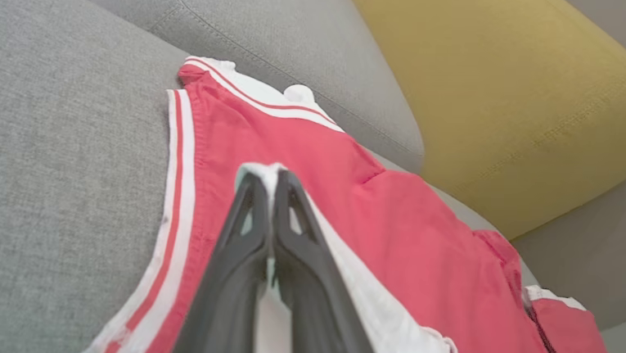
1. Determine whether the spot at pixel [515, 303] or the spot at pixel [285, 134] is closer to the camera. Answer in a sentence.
Pretty sure it's the spot at pixel [285, 134].
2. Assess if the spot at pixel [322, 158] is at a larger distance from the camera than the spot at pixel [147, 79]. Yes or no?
Yes.
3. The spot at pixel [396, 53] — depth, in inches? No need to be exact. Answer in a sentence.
The camera is 37 inches from the spot at pixel [396, 53].
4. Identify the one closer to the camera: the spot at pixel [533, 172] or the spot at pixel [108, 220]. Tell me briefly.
The spot at pixel [108, 220], it seems.
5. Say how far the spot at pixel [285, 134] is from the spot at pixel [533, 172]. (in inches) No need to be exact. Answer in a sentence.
That's roughly 23 inches.
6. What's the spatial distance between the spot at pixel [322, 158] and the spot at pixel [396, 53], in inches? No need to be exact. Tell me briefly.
Just about 29 inches.
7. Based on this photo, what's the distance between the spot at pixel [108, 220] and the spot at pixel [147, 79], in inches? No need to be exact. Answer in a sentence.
They're about 4 inches apart.
